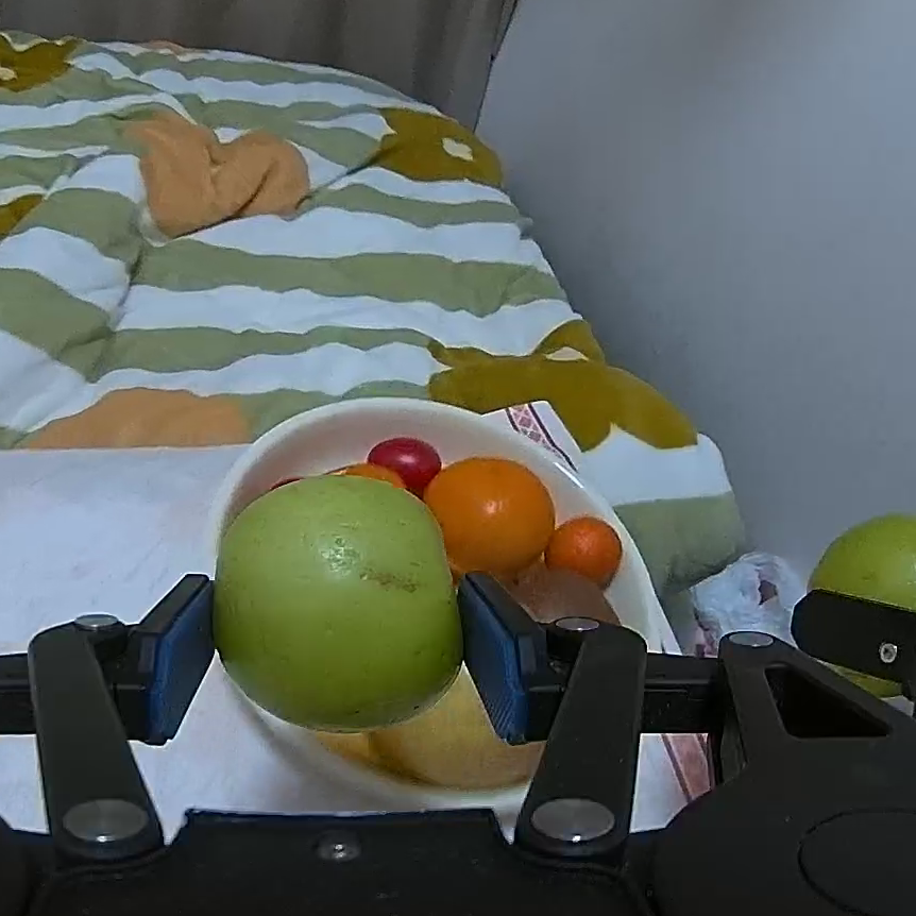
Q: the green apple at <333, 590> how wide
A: 4.4 cm
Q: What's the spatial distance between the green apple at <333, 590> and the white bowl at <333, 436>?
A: 23.8 cm
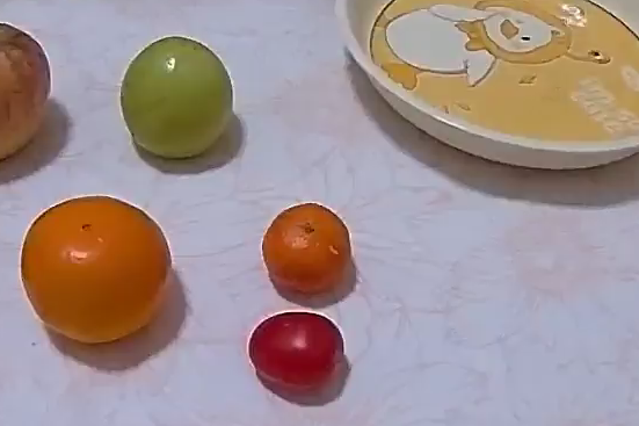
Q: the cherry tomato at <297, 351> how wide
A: 3.5 cm
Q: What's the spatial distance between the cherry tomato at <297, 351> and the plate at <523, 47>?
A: 24.4 cm
